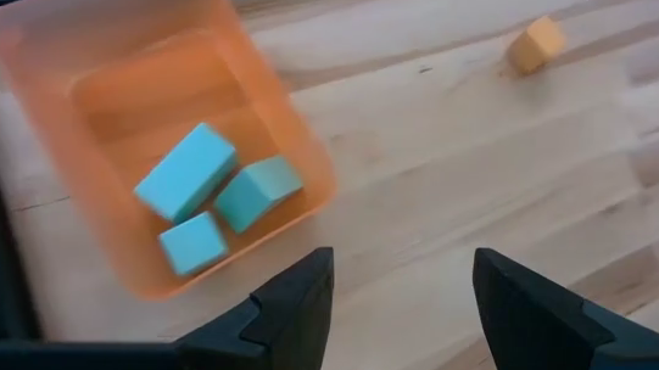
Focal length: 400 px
The z-distance from the camera to the orange tray is 0.284 meters.
The breadth of the small teal block at 180,183 is about 0.035 meters.
The longest visible dimension of the small teal block at 180,183 is 0.061 meters.
A string stretched from the orange block at 537,45 to the orange tray at 123,51 would measure 0.324 meters.
